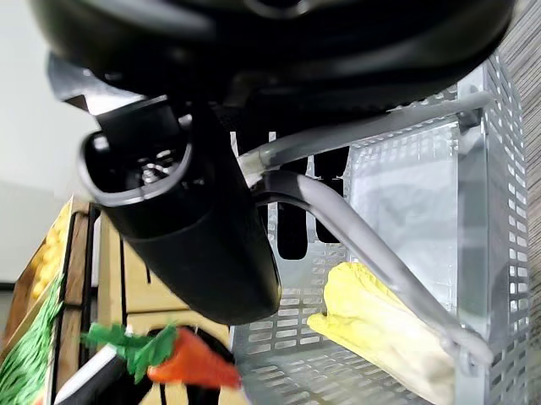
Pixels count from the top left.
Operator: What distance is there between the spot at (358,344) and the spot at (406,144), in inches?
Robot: They're about 11.2 in apart.
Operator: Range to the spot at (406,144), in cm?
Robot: 38.2 cm.
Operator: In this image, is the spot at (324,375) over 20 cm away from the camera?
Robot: yes
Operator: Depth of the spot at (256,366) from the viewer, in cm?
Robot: About 28.1 cm.
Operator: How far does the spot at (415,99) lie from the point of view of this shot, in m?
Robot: Its depth is about 0.062 m.
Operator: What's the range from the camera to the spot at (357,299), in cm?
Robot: 30.9 cm.
